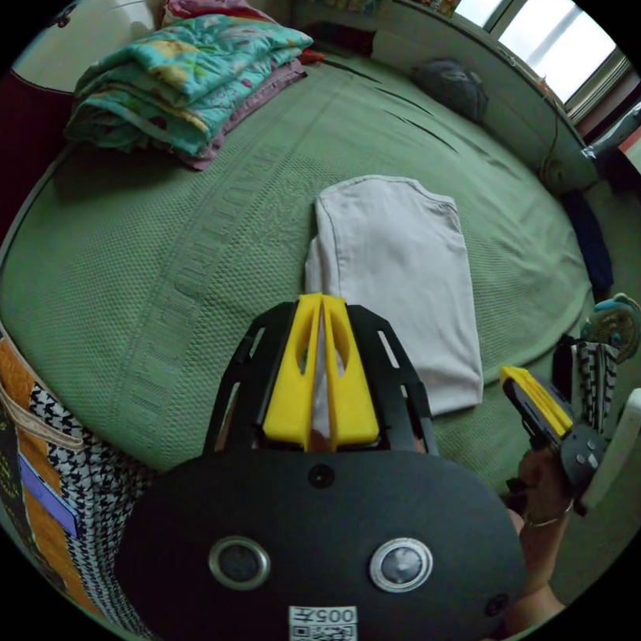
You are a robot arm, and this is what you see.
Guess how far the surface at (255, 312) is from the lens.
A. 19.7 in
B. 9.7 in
B.
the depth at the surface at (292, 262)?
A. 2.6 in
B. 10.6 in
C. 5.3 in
B.
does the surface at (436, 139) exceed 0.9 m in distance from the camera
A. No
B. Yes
A.
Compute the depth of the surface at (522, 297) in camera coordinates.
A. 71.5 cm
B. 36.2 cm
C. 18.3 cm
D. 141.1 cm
B.
